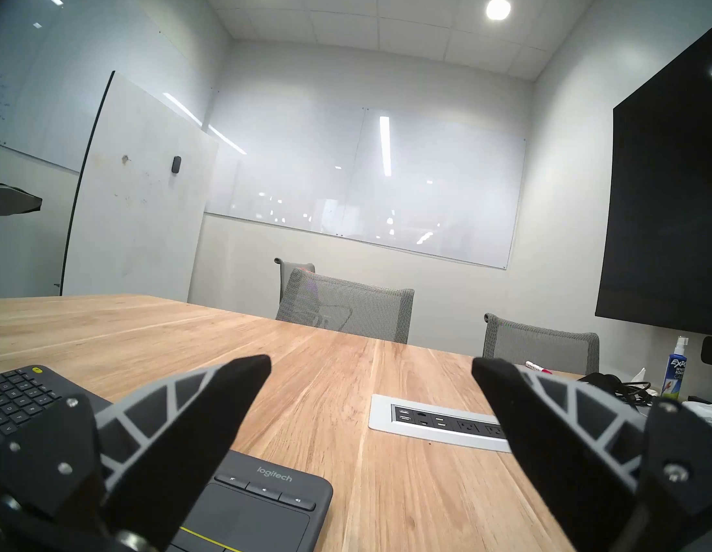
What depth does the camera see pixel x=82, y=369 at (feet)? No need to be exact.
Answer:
The distance from the camera to pixel x=82, y=369 is 1ft.
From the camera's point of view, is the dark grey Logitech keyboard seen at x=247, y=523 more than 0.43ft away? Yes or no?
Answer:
yes
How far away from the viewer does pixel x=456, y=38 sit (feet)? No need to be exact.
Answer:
From where the picture was taken, pixel x=456, y=38 is about 8ft away.
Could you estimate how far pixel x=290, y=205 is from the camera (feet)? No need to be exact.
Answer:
Seen from the camera, pixel x=290, y=205 lies at a depth of 9ft.
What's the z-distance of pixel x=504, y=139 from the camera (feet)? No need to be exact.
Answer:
The photo places pixel x=504, y=139 at a depth of 9ft.
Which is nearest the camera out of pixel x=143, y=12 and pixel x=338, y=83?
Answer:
Checking pixel x=143, y=12 against pixel x=338, y=83, the one with less depth is pixel x=143, y=12.
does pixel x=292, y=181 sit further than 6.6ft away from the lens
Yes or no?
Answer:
yes
